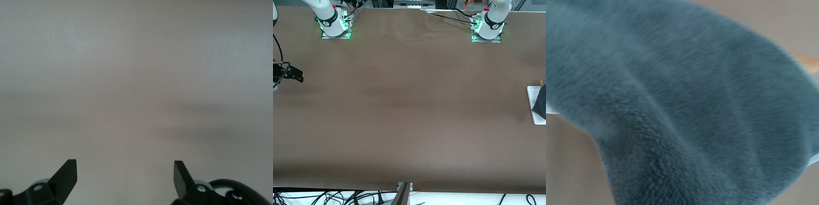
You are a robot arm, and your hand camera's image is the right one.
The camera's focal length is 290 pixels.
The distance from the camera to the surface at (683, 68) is 16 centimetres.
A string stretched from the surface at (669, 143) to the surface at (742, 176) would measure 4 centimetres.
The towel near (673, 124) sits 14 centimetres from the camera.
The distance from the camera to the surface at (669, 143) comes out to 12 centimetres.
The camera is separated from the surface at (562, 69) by 13 centimetres.
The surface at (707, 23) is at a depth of 19 centimetres.
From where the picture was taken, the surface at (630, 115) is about 12 centimetres away.
